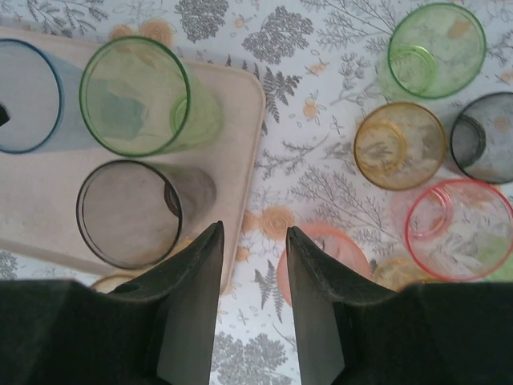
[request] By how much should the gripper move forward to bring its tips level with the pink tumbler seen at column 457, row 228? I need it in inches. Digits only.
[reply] 4.2
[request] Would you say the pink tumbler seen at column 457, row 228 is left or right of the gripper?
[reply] right
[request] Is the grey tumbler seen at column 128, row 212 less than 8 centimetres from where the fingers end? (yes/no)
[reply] no
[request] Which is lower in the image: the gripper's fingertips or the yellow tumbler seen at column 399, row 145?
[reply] the gripper's fingertips
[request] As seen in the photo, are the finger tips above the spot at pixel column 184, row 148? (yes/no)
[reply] no
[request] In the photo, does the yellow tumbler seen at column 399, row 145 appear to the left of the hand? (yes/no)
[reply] no
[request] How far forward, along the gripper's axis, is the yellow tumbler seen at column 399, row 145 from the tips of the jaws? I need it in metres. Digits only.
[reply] 0.169
